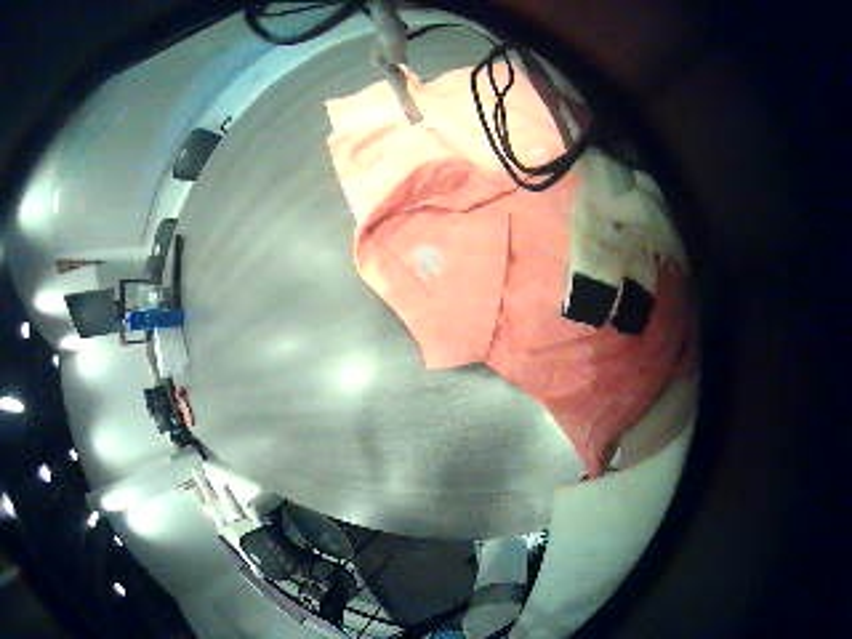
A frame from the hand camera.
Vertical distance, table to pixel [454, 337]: 1.9 cm
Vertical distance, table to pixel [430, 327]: 2.0 cm
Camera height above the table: 20.7 cm
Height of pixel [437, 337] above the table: 2.0 cm
